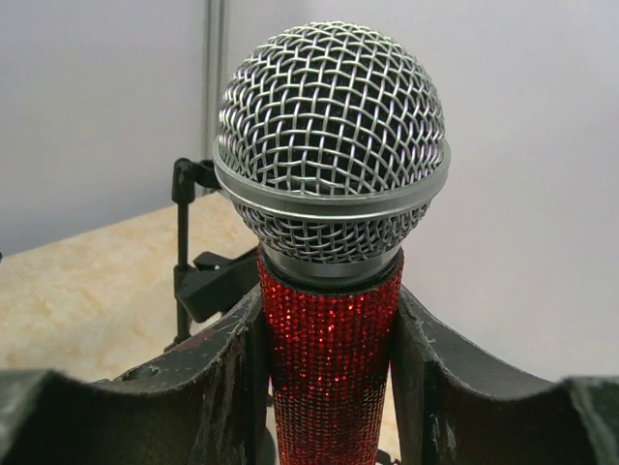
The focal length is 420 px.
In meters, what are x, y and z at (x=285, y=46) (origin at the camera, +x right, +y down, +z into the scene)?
(-0.005, -0.037, 0.084)

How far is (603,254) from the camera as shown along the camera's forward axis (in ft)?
1.526

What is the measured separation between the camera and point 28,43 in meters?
0.586

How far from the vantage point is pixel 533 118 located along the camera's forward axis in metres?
0.473

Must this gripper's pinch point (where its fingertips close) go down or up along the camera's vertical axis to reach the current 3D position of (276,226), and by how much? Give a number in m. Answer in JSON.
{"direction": "up", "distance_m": 0.023}

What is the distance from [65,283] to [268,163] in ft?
2.108

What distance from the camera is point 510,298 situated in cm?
56.0

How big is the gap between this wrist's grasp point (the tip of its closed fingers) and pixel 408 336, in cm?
5.5

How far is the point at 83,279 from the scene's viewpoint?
633 millimetres

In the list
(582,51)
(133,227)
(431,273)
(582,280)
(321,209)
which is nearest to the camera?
(321,209)

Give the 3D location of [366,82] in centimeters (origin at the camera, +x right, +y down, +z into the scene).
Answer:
(1.1, -2.8, 7.8)

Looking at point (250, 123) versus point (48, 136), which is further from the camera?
point (48, 136)

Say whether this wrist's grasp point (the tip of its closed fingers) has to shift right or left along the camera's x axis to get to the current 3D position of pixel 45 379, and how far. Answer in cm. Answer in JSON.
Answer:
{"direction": "left", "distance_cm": 3.1}

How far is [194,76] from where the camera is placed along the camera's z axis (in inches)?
31.14

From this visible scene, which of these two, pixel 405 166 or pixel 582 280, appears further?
pixel 582 280

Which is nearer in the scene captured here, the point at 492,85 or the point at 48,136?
the point at 492,85

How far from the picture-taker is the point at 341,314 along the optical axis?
0.098m

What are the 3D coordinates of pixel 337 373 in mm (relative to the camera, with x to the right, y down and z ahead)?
(7, 33, 97)

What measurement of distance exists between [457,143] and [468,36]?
5.16 inches

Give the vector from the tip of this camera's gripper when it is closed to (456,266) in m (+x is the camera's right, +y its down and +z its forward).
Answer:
(0.209, 0.029, 0.454)

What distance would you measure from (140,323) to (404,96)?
575 millimetres

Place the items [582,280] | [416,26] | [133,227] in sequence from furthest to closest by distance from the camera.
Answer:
[133,227], [416,26], [582,280]

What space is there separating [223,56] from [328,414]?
0.784 m

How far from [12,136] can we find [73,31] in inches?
6.74

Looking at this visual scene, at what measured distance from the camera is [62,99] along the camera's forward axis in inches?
25.56

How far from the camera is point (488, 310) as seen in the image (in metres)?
0.589

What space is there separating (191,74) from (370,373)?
80.6 centimetres
